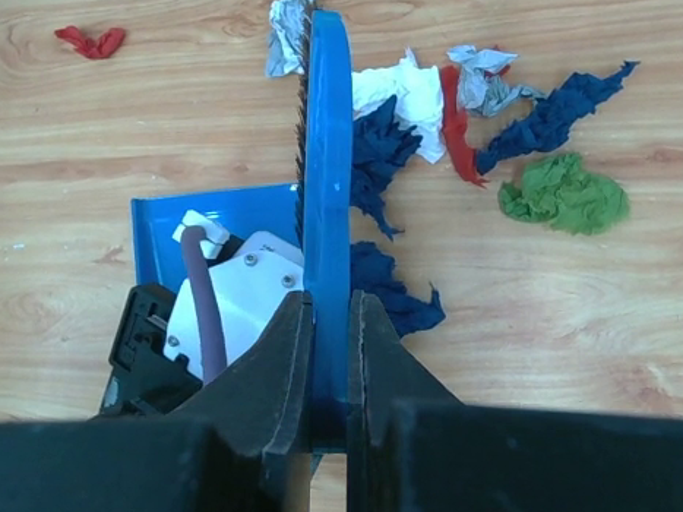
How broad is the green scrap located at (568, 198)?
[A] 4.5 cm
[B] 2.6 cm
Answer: A
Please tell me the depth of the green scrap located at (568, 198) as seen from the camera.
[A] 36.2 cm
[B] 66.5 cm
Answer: A
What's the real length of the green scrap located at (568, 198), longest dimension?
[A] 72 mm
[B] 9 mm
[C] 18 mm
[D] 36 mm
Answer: A
